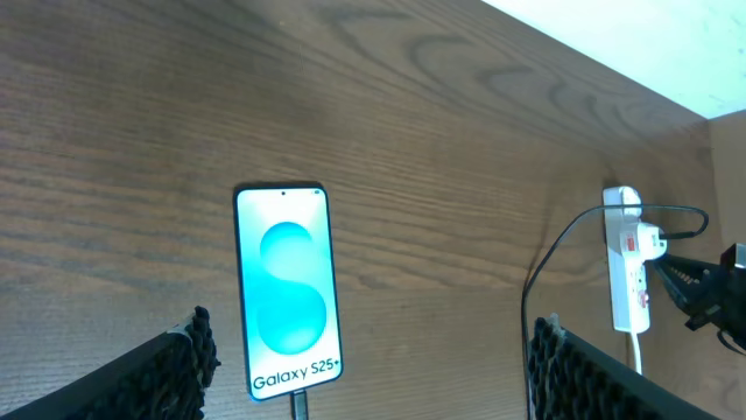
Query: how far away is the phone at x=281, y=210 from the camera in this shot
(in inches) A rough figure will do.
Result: 12 inches.
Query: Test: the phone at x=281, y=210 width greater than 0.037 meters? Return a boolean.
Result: True
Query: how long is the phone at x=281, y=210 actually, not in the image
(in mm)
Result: 161 millimeters.
